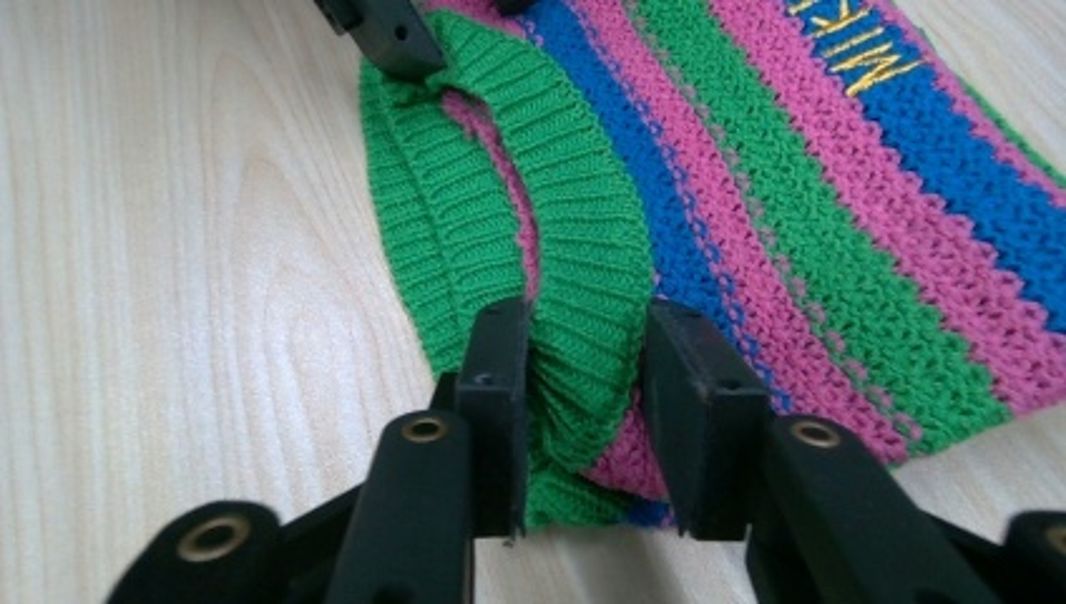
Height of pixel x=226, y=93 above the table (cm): 0.0
